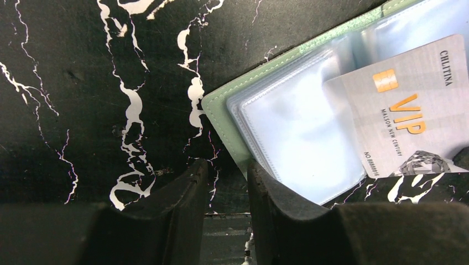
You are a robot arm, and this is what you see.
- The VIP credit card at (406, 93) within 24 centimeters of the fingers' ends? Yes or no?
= Yes.
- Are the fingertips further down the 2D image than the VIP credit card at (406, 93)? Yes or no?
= Yes.
